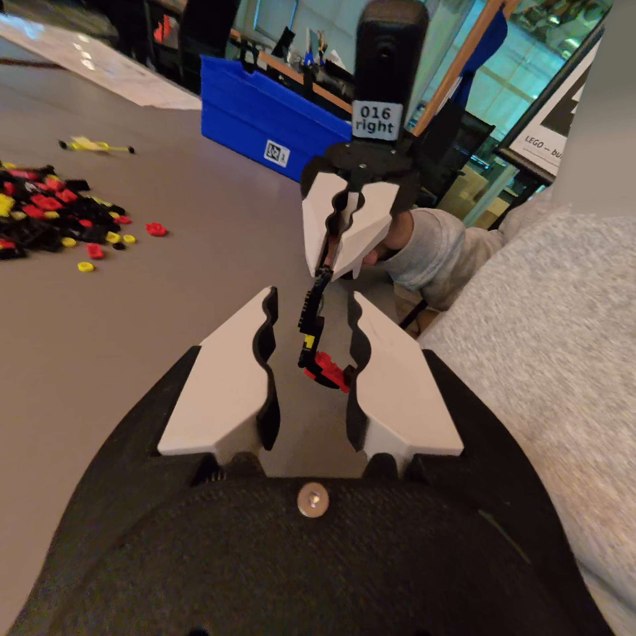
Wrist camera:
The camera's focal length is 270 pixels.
Input: Which one is farther, camera-wise: the surface at x=485, y=100 or the surface at x=30, y=504? Format: JSON
Output: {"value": "surface at x=485, y=100"}
Input: Compute the depth of the surface at x=91, y=140 in camera coordinates. In meters, please. Format: JSON
Output: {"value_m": 0.31}
Input: Which one's further back, the surface at x=94, y=118 or the surface at x=160, y=52? Format: JSON
Output: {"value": "surface at x=160, y=52"}
